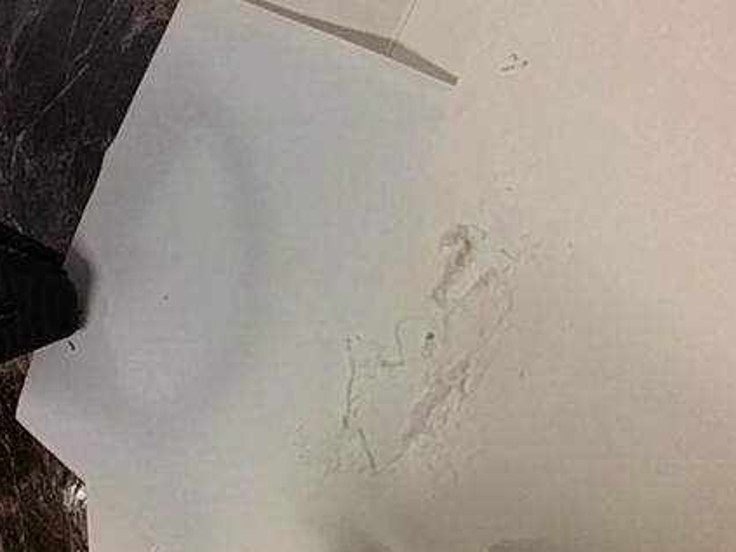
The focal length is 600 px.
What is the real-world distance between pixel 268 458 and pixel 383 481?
1.13 inches

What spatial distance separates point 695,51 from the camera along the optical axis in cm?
8.9

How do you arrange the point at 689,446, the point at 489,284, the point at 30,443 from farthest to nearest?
the point at 30,443 → the point at 489,284 → the point at 689,446

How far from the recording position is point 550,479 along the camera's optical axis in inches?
3.59

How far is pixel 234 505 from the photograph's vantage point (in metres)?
0.13

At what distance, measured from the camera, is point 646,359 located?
0.283ft

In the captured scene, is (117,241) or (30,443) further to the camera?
(30,443)

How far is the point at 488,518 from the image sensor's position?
0.10 metres

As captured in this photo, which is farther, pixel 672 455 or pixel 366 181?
pixel 366 181

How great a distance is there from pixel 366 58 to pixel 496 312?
6.2 cm

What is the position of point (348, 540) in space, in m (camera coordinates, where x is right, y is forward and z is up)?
(-0.003, 0.110, -0.052)

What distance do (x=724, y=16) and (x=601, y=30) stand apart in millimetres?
24

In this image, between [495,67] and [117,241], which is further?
[117,241]

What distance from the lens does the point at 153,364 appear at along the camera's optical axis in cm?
14.1

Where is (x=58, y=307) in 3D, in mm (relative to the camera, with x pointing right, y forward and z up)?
(-77, 135, -7)

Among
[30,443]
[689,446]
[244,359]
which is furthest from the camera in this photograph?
[30,443]

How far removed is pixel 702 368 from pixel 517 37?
0.229 feet

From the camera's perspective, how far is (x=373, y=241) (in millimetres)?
118

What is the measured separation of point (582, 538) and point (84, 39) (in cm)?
25.4

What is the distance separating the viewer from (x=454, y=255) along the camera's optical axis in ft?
0.35

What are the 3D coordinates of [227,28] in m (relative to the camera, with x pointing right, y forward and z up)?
(-0.034, 0.134, 0.060)

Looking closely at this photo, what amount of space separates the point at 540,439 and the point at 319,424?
4.6 cm

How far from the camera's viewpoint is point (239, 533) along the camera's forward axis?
0.12 meters
